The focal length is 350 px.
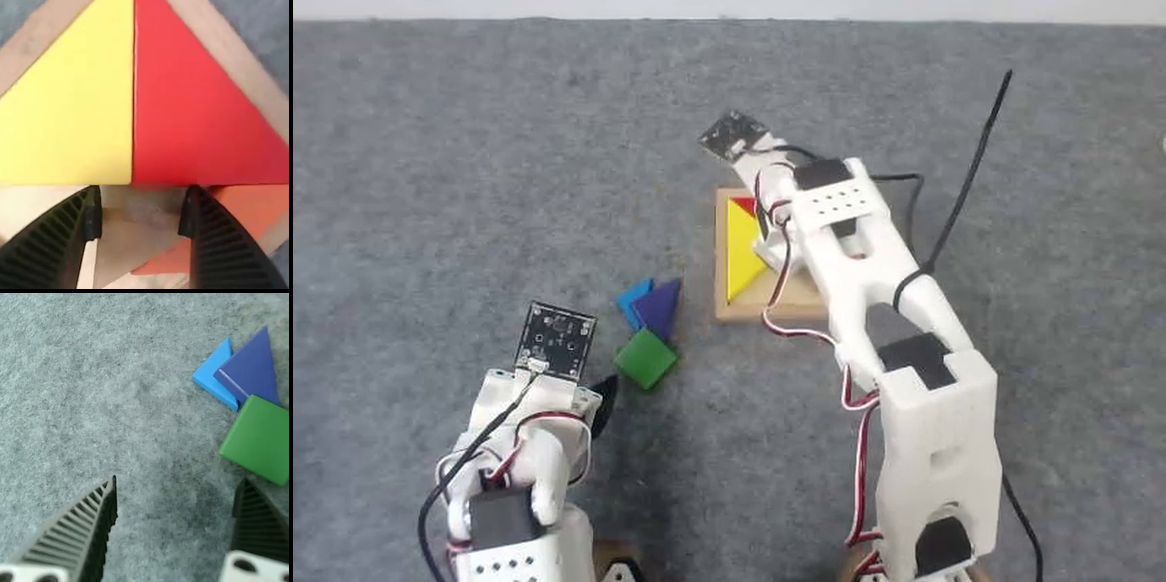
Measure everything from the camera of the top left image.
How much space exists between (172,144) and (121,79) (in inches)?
1.14

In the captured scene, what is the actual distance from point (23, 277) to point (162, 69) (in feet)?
0.247

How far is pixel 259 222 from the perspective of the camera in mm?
136

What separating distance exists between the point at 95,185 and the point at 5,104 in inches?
1.62

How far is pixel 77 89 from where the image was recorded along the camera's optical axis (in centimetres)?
11.4

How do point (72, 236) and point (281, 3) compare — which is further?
point (281, 3)

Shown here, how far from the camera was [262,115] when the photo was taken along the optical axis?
0.126 metres

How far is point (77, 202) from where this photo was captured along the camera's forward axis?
11.5 centimetres

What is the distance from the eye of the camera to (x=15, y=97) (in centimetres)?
11.2

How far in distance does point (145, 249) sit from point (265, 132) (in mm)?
62

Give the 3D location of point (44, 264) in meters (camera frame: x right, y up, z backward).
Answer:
(-0.026, -0.031, -0.089)

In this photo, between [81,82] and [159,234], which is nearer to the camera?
[81,82]

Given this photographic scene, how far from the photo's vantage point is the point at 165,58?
11.7 centimetres

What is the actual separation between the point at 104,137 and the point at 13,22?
1.91 inches

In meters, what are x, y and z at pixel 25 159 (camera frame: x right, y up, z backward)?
(-0.040, -0.005, -0.117)

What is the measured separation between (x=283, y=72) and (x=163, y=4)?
0.172ft

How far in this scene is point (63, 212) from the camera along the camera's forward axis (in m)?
0.107

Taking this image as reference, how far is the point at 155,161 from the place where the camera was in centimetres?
12.4

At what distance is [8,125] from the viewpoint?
0.114 m

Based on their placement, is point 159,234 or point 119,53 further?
point 159,234

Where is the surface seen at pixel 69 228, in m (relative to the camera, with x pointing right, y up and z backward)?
(-0.023, -0.025, -0.104)
